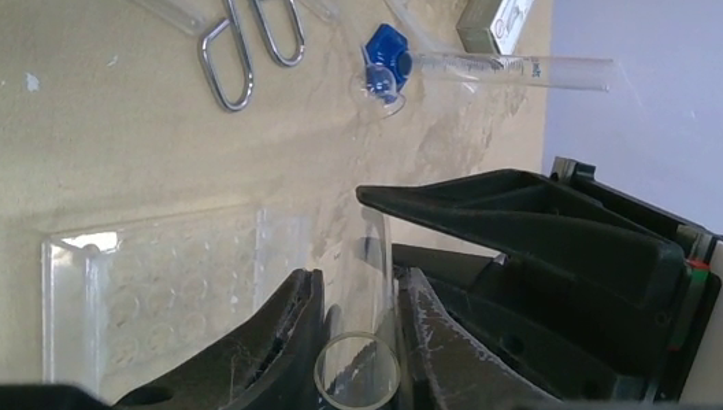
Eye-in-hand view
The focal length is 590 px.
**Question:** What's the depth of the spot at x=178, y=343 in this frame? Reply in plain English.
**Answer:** 330 millimeters from the camera.

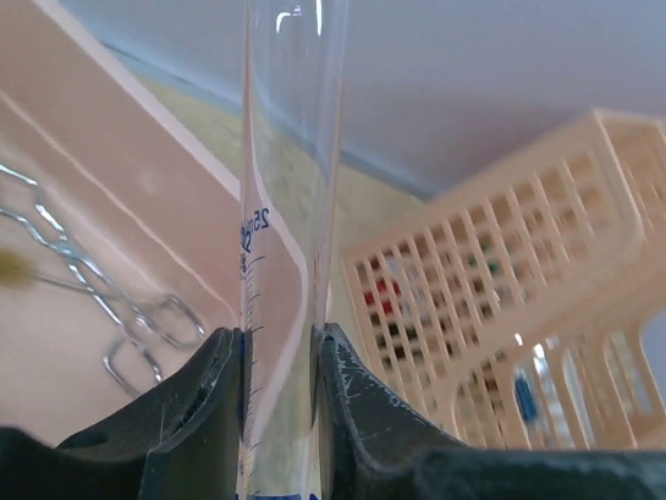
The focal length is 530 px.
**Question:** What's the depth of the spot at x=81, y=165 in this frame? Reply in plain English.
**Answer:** 370 millimeters from the camera.

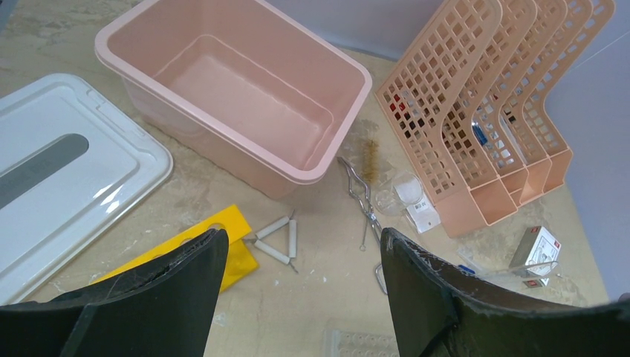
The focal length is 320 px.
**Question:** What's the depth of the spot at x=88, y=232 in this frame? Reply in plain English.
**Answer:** 378 millimeters from the camera.

